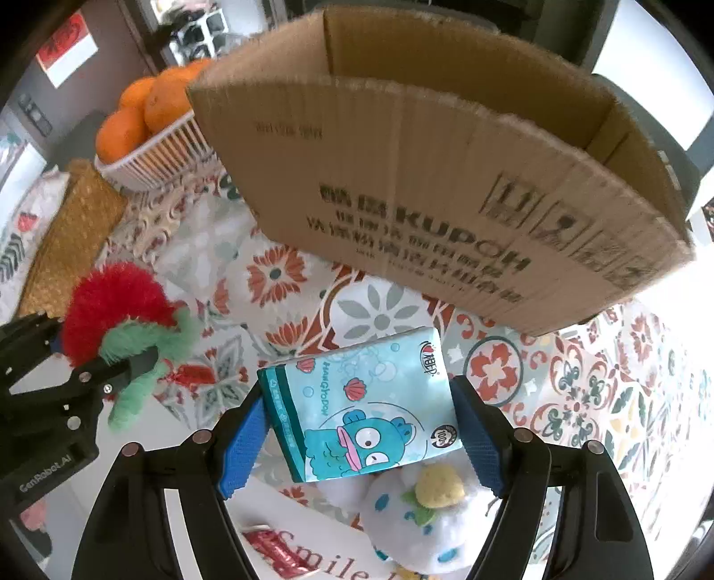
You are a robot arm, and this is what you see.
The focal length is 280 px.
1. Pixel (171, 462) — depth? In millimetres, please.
61 mm
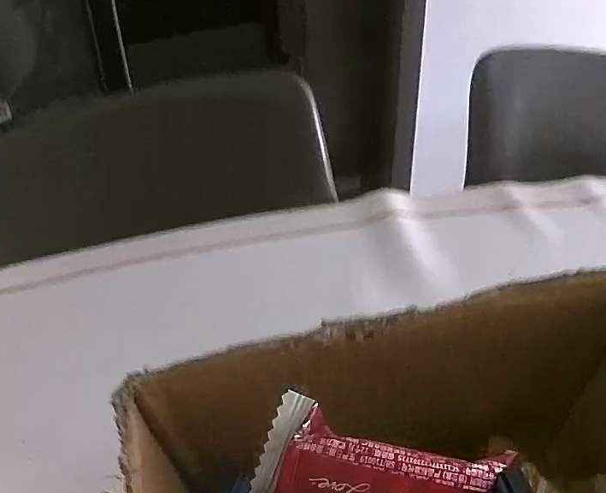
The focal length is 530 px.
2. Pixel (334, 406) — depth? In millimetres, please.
212 mm
